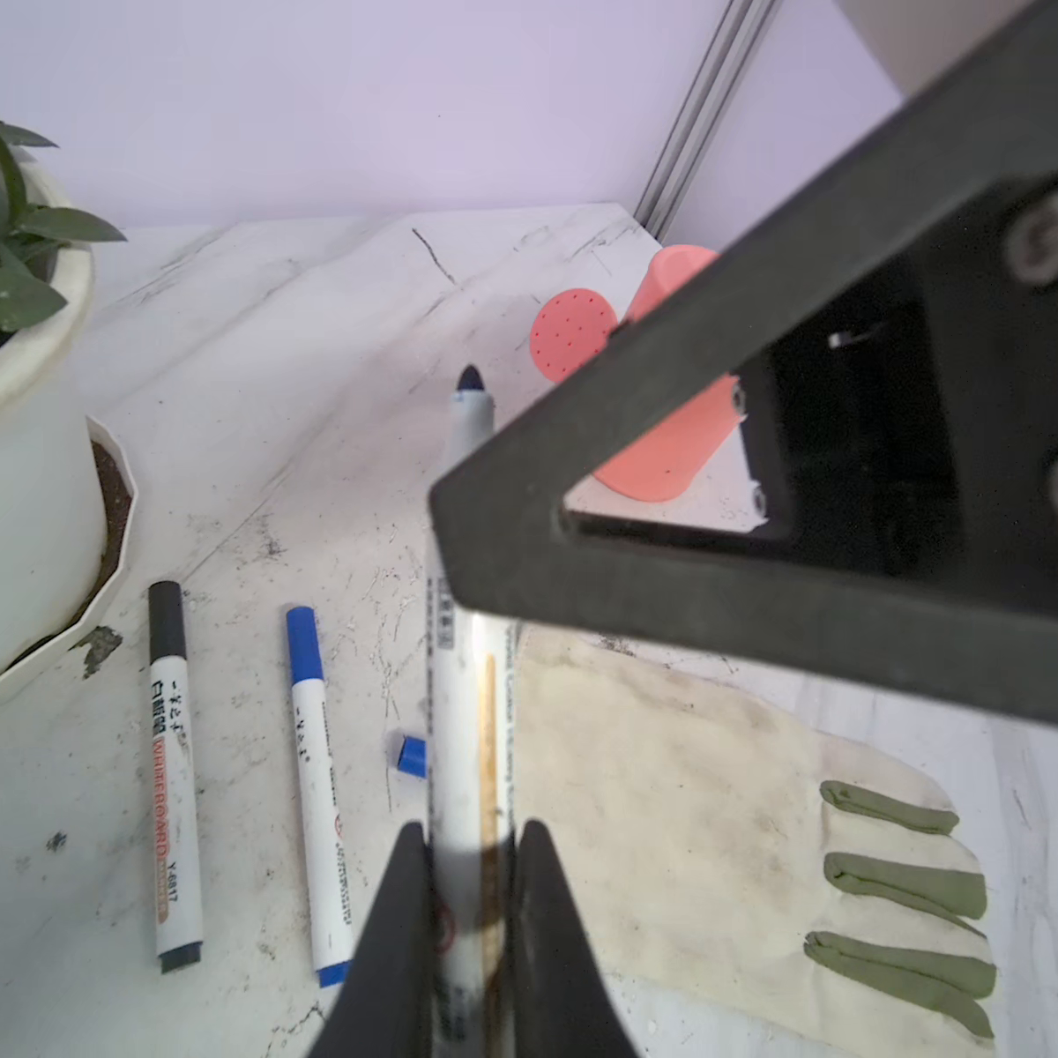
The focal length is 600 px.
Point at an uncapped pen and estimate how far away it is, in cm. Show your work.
Position in the image: (458, 697)
Endpoints: (428, 796), (512, 796)
Span in pixels = 512 - 428 = 84 px
Real span ≈ 1.2 cm
Depth = focal length * real span / span in pixels = 600 * 1.2 / 84 = 8.6 cm
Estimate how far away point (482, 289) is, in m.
0.484
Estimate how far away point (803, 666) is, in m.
0.063
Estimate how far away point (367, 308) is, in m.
0.428
